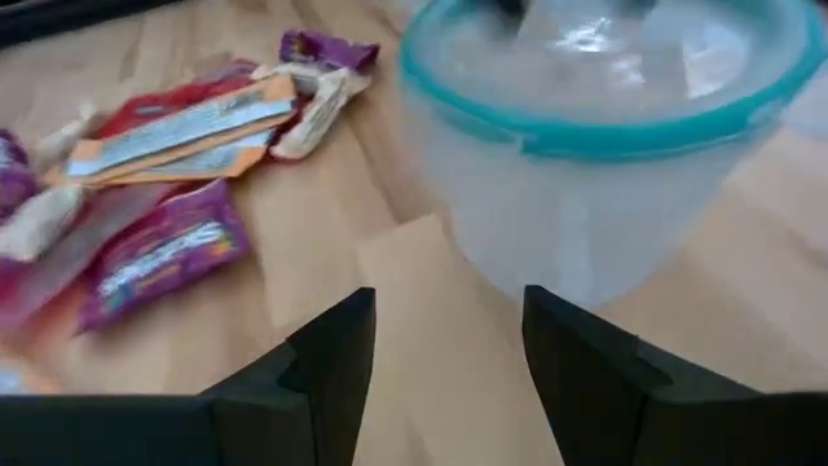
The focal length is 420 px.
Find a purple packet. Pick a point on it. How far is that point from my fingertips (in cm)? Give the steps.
Where the fingertips would meet: at (452, 305), depth ≈ 10.9 cm
Purple packet: at (317, 49), depth ≈ 29.5 cm
Forward = object depth - fingertip depth = 29.5 - 10.9 = 18.6 cm
Right of the fingertips ≈ -7.7 cm
Down from the fingertips ≈ -14.9 cm
Total distance = √(forward² + right² + down²) = √(18.6² + (-7.7)² + (-14.9)²) = 25.0 cm
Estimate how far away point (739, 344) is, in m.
0.146
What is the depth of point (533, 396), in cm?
14.4
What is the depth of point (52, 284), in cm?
19.9
